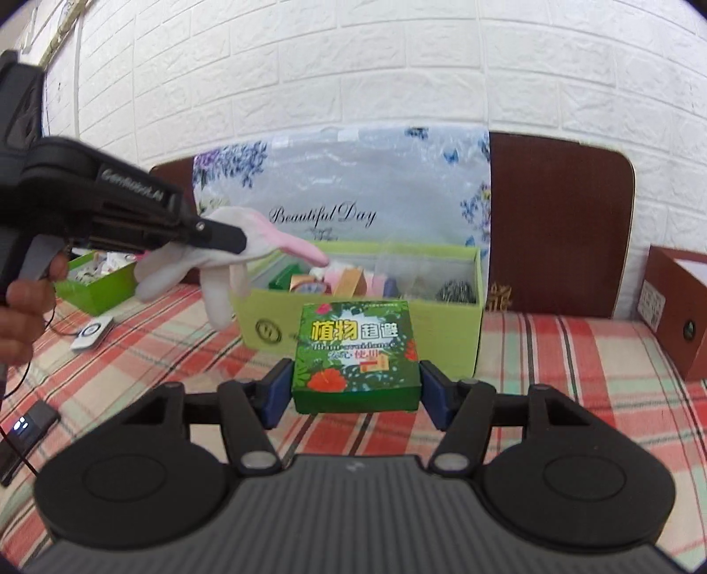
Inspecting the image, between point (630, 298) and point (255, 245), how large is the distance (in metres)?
0.515

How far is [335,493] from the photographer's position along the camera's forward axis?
4.8 cm

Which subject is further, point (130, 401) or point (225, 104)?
point (225, 104)

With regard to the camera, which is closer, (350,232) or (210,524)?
(210,524)

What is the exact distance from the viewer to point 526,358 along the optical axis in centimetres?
32.8

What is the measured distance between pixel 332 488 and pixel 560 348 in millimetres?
374

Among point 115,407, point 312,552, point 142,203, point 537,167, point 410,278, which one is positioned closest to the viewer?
point 312,552

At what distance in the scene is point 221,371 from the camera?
1.156ft

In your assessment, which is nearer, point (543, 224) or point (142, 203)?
point (142, 203)

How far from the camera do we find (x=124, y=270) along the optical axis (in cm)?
56.1

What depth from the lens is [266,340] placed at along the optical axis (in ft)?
1.239

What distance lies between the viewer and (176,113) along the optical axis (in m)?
0.506

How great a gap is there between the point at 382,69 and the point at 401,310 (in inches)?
15.01

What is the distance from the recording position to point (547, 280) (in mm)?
396

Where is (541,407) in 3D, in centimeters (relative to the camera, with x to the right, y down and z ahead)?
(5.0, 3.3, 7.3)

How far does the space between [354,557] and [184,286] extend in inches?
26.68

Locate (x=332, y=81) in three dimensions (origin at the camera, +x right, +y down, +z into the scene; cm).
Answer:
(-3.1, -29.3, 40.6)

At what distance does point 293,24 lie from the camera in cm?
37.9

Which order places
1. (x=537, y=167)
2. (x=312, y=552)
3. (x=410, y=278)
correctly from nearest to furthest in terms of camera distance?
(x=312, y=552) < (x=537, y=167) < (x=410, y=278)

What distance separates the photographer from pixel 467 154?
37.2cm

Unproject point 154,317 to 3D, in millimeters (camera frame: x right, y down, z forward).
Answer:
(-342, 54, 486)

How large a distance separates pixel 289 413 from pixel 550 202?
0.394 metres

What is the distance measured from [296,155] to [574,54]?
1.406 feet
